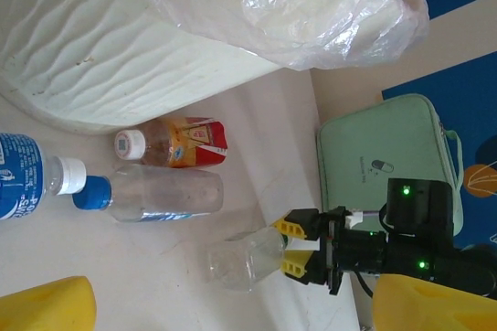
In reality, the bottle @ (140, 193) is 0.05 metres wide.
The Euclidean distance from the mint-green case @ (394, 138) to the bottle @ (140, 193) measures 0.50 metres.
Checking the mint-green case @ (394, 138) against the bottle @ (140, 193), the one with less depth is the bottle.
